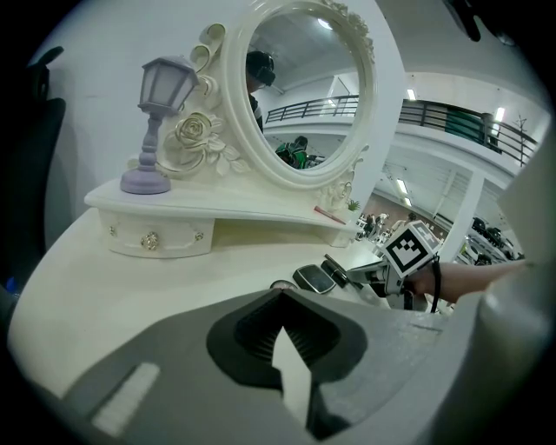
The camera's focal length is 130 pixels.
(1) What is the true 3D distance from the surface at (308, 114) to the surface at (168, 171)?
Solution: 504 centimeters
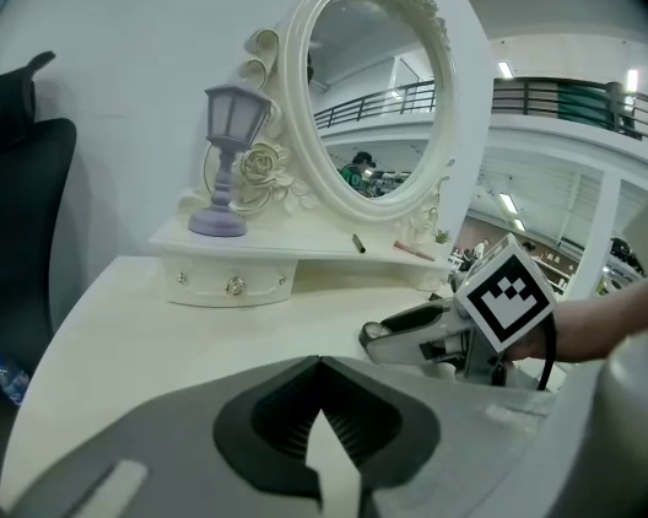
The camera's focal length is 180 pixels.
(2) What is the true 3D distance from the surface at (178, 314) to the surface at (221, 366)?
Solution: 9 centimeters
